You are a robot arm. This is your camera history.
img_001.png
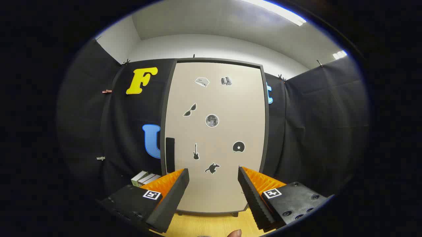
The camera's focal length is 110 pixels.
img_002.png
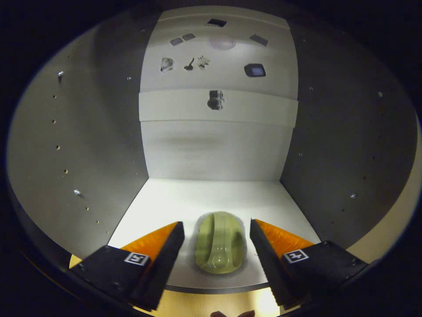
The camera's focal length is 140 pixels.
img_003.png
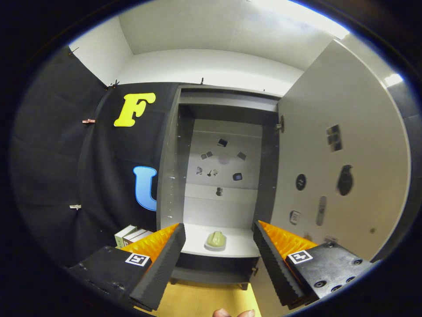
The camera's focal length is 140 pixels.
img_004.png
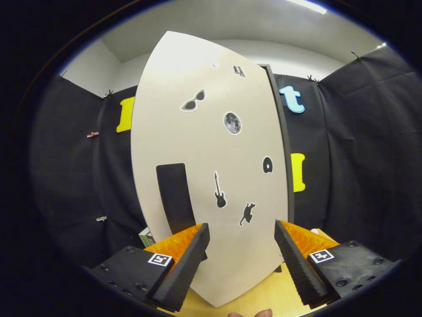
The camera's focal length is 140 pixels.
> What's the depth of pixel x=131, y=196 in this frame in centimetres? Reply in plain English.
It's 82.2 cm away.
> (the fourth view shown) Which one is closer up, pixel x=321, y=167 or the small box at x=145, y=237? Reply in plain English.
Pretty sure it's the small box at x=145, y=237.
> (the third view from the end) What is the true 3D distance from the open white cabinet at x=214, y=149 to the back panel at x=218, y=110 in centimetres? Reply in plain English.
9.3 cm or so.
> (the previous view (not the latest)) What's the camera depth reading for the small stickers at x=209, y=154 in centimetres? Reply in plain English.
Depth: 68.4 cm.
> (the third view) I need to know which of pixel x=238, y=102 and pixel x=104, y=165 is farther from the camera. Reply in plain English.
It would be pixel x=104, y=165.
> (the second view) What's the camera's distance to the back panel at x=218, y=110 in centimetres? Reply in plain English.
26.6 cm.
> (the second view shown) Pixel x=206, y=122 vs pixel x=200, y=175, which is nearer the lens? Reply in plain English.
That's pixel x=206, y=122.
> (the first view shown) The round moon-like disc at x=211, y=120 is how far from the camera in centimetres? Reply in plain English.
I'd estimate 32.1 cm.
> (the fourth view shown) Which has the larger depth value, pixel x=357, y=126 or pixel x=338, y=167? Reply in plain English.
Pixel x=338, y=167 is further away.
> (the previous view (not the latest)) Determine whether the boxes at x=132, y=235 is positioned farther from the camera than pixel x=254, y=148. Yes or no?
no
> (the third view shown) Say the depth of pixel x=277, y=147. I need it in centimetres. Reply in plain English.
Close to 42.5 cm.
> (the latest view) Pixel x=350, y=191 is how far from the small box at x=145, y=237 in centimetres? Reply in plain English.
Somewhere around 135.9 cm.
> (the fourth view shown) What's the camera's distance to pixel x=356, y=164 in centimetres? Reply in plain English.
I'd say 62.1 cm.
